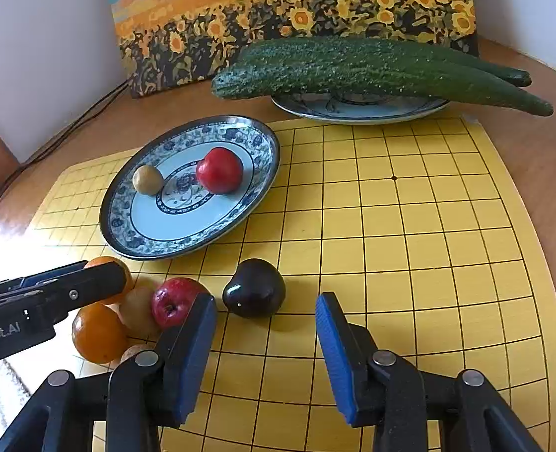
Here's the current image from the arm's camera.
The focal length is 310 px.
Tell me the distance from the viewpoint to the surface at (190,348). approximately 3.3 inches
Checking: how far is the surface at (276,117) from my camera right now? approximately 10.5 inches
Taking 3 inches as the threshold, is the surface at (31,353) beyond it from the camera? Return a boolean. true
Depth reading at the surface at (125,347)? approximately 5.7 inches
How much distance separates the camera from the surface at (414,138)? approximately 8.1 inches
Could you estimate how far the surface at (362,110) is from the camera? approximately 9.1 inches
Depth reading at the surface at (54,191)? approximately 11.5 inches
